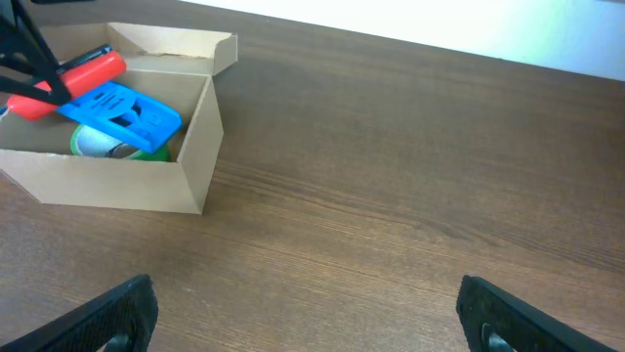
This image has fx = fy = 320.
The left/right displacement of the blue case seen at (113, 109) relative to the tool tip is 20.8 centimetres left.
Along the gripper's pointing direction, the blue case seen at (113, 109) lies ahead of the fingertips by 25.7 centimetres.
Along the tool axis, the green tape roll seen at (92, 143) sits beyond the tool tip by 26.3 centimetres.
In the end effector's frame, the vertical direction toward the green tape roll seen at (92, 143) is down.
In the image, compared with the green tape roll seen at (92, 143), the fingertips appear lower.
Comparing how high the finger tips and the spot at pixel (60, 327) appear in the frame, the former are higher.
